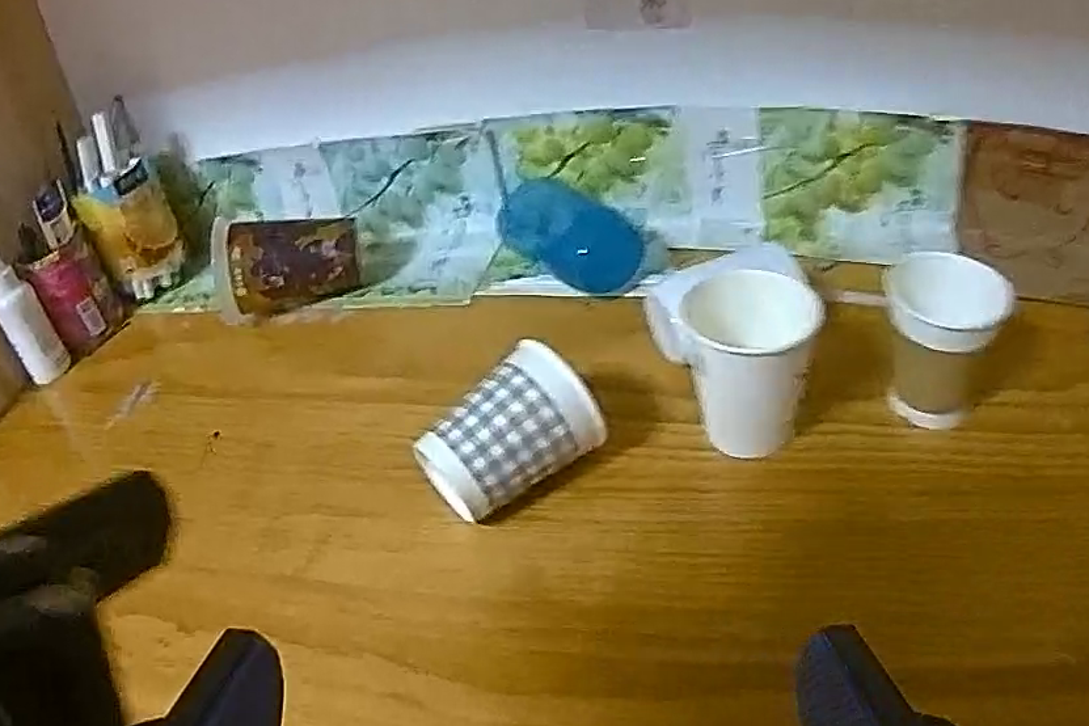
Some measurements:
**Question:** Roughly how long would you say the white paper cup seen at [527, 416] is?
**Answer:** 9.2 centimeters.

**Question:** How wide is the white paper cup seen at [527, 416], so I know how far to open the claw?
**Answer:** 5.9 centimeters.

